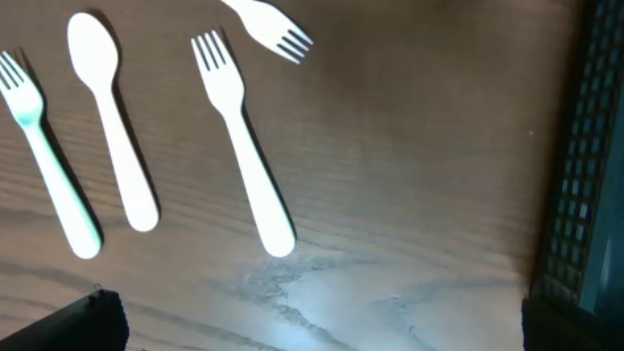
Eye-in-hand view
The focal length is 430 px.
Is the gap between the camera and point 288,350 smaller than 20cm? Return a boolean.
False
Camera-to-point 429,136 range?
Roughly 29.1cm from the viewpoint.
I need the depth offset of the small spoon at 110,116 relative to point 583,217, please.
That's about 7.3cm.
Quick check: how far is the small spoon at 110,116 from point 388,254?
Estimated: 22.2cm.
